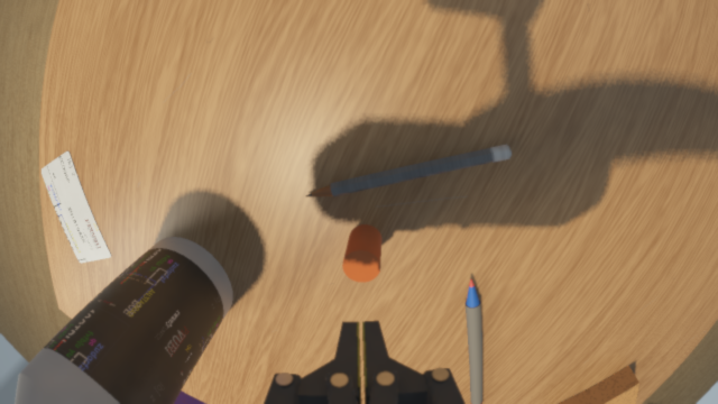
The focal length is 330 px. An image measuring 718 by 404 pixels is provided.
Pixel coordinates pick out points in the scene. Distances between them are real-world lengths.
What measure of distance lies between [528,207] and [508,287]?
0.052 metres

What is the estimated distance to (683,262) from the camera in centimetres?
15.8

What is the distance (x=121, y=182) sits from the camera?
0.170 meters

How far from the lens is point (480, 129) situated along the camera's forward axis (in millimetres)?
143

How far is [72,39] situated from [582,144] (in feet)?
1.034

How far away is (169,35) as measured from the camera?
0.447ft

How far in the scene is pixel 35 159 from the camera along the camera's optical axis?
3.987 ft

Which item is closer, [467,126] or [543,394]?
[467,126]

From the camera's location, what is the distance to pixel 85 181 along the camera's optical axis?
6.82 inches

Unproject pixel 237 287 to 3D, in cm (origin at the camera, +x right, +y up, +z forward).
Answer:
(-7.6, -5.4, 19.0)

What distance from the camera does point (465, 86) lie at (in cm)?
13.7

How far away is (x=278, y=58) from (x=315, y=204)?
0.074 meters

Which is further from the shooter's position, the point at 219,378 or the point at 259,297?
the point at 219,378

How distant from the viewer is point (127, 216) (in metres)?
0.179

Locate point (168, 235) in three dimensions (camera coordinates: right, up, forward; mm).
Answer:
(-120, -21, 181)

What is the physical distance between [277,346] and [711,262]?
1.189ft

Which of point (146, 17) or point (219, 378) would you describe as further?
point (219, 378)
